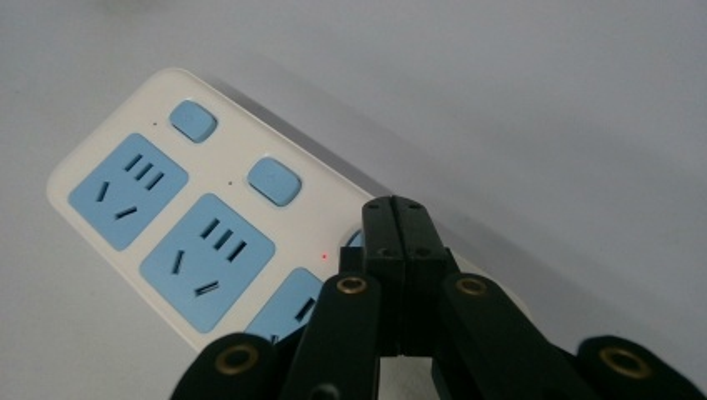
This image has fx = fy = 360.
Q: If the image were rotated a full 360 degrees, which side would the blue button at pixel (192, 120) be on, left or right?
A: Left.
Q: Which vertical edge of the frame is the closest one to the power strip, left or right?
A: Left.
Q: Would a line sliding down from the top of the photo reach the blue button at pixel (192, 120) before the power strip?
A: Yes.
